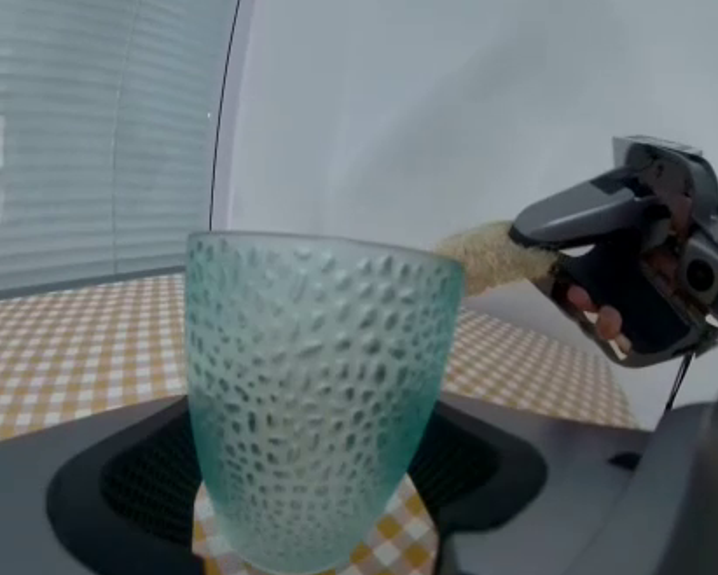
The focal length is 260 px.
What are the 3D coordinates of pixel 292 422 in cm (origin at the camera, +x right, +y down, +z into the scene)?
(-1.8, 4.0, 7.2)

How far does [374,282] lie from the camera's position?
0.221ft

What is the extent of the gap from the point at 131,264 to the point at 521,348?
0.57 metres

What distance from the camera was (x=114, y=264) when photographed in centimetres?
27.7

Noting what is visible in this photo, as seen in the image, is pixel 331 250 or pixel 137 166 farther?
pixel 137 166

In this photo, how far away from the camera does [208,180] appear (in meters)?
0.36

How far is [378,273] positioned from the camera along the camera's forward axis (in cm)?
6.7

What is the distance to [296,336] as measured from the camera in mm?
67

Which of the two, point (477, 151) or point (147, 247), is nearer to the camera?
point (147, 247)

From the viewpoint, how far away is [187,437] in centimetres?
9.2

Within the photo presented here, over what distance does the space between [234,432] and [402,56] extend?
2.162ft

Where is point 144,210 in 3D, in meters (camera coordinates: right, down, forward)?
(-0.307, -0.111, 0.291)

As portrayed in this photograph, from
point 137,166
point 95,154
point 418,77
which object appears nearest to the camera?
point 95,154

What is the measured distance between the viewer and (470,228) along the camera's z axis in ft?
1.57

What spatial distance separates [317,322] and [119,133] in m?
0.40

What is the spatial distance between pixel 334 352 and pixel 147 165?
1.311 feet

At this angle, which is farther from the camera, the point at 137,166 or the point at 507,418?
the point at 137,166

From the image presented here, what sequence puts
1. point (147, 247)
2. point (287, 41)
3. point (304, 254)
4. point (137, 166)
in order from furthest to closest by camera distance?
point (287, 41), point (147, 247), point (137, 166), point (304, 254)

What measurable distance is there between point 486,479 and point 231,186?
45.8 centimetres

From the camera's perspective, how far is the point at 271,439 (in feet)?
0.24

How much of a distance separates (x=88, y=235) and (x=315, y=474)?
1.308ft

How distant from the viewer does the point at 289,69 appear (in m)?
0.39

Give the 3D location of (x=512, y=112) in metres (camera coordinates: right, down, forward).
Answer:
(0.282, -0.292, 0.392)
